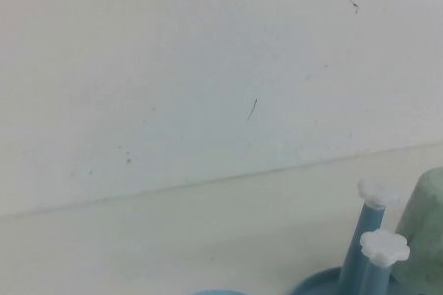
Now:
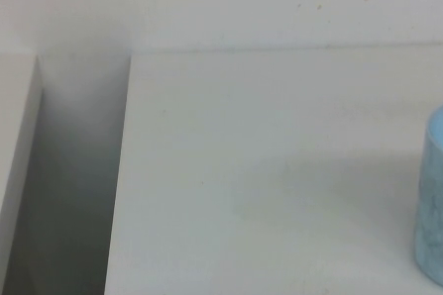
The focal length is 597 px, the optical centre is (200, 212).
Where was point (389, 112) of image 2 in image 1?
[158, 263]
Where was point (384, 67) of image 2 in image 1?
[151, 216]
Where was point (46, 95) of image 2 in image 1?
out of view
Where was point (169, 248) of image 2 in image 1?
out of view
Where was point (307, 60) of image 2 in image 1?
[88, 217]
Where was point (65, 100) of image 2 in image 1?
out of view
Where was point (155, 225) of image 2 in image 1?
out of view
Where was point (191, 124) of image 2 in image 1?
out of view
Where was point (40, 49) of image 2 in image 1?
out of view
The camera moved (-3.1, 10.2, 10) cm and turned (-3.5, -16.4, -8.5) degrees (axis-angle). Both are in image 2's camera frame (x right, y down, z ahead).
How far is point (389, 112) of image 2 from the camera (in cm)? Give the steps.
In image 1: (158, 263)
Lens distortion: small
Corrected for the turn = (158, 263) rotated by (3.5, 16.4, 8.5) degrees = (326, 233)
Shift in y = 233 - 112 = 121 px
Pixels from centre = 233 - 212 = 21 px
Depth = (focal length * move down - pixels from centre * move ahead) / shift = (597 * 10.2 - 21 * 10) / 121 = (6089.4 - 210) / 121 = 5879.4 / 121 = 48.6 cm
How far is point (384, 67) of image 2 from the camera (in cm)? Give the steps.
In image 1: (151, 216)
Lens distortion: small
Corrected for the turn = (151, 216) rotated by (3.5, 16.4, 8.5) degrees = (326, 185)
Shift in y = 185 - 67 = 118 px
Pixels from centre = 185 - 212 = -27 px
Depth = (focal length * move down - pixels from centre * move ahead) / shift = (597 * 10.2 - (-27) * 10) / 118 = (6089.4 - (-270)) / 118 = 6359.4 / 118 = 53.9 cm
